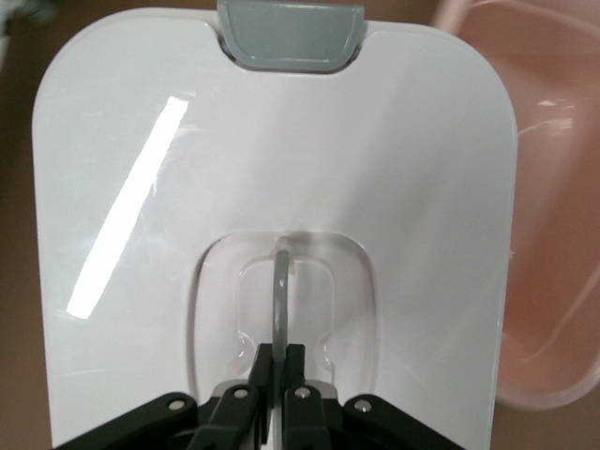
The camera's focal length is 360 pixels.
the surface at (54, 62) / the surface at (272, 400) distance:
17 centimeters
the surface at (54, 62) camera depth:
15 centimeters
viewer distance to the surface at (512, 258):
39 centimeters
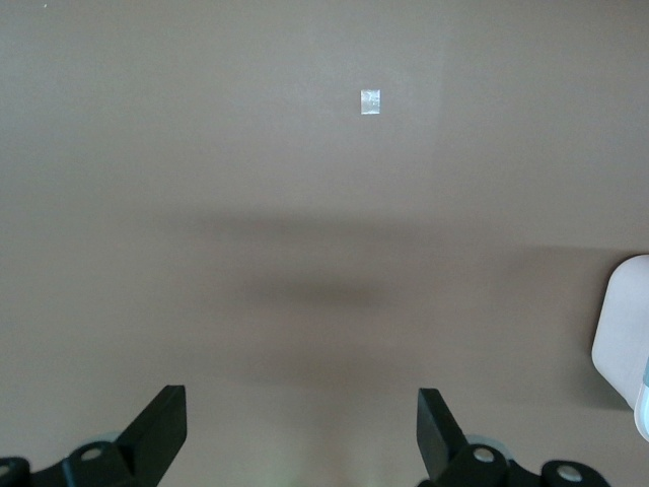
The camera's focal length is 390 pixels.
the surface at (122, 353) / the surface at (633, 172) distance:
78 centimeters
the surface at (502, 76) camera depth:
49 centimeters
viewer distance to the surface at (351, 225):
54 centimeters
